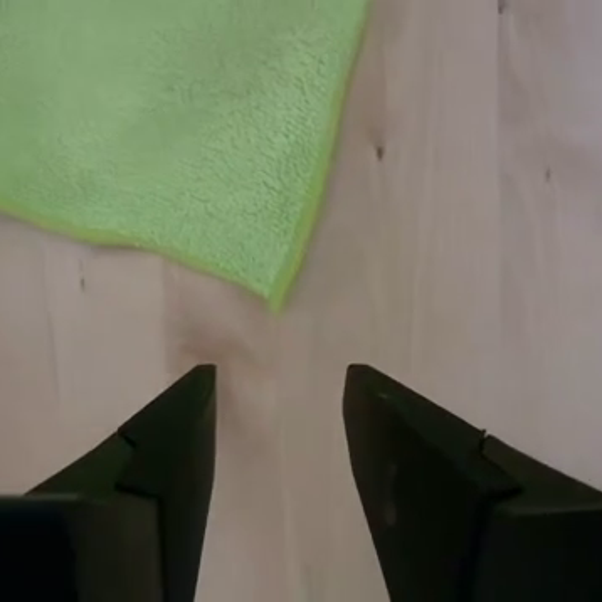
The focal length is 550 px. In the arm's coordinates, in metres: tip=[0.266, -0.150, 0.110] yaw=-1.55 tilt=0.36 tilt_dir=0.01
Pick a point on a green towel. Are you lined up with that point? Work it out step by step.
Green towel: at (133, 130)
Going straight down, the gripper lands at: (254, 354)
Error right in the picture ≈ -0.050 m
Error up in the picture ≈ 0.092 m
Picture right, in the arm's axes = (cos(yaw), sin(yaw)) = (cos(-1.55), sin(-1.55)) = (0.021, -1.000)
Picture up, in the arm's axes = (-sin(yaw), cos(yaw)) = (1.000, 0.021)
Move = error right · picture right + error up · picture up = -0.050 · (0.021, -1.000) + 0.092 · (1.000, 0.021) = (0.091, 0.052) m
New position = tip + move = (0.266, -0.150) + (0.091, 0.052) = (0.357, -0.098) m
Length of the move = √(0.091² + 0.052²) = 0.105 m
Lined up (within 0.02 m)? 0.105 ≥ 0.02, so no
